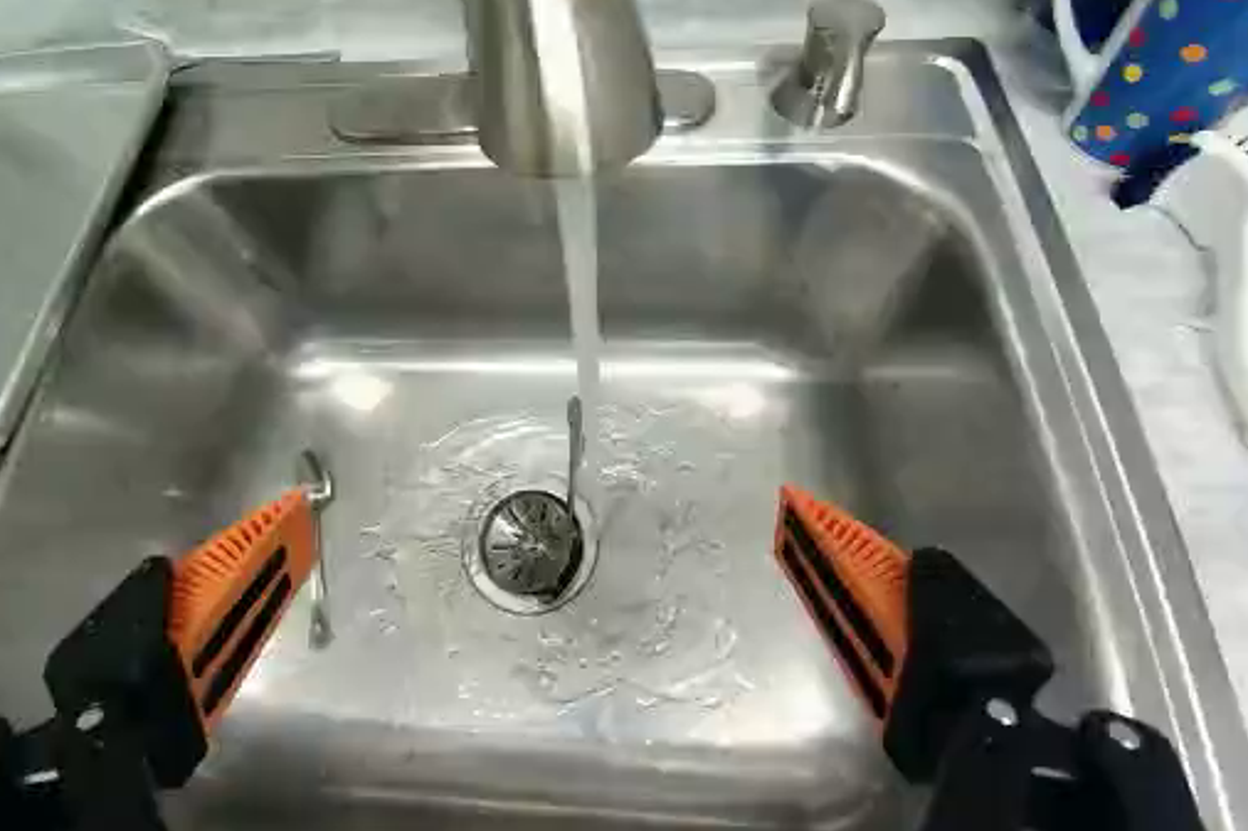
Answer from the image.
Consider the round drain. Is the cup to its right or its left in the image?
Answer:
right
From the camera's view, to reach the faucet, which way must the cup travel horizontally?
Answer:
left
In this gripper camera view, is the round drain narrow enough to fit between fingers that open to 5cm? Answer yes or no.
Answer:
No
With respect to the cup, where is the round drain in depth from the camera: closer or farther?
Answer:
farther
